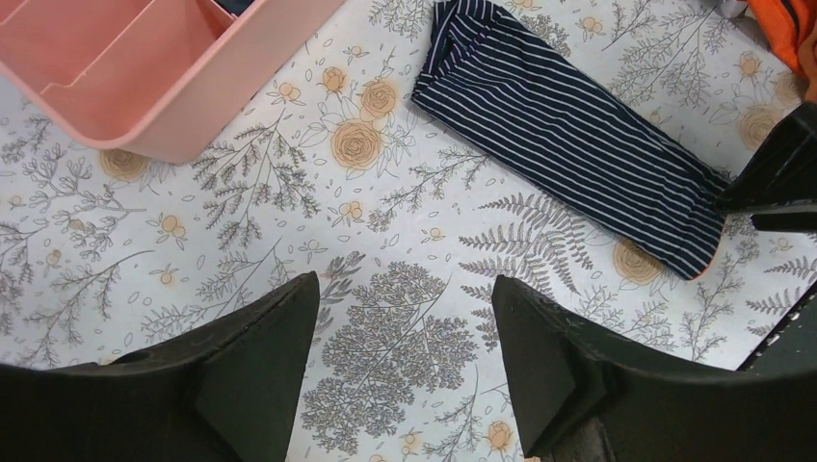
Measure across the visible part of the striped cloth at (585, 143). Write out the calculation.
Actual size ≈ 26.7 cm
Endpoints: (432, 37), (719, 236)
Size in the image = √((719 − 432)² + (236 − 37)²) = 349 px
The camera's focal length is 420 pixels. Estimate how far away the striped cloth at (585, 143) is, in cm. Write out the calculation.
Distance = focal length × actual size / size in the image = 420 × 26.7 / 349 = 32.1 cm
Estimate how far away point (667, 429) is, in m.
0.052
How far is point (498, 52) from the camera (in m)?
0.321
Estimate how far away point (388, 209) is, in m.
0.322
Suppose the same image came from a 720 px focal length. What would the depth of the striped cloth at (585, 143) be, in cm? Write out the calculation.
Distance = focal length × actual size / size in the image = 720 × 26.7 / 349 = 55.1 cm
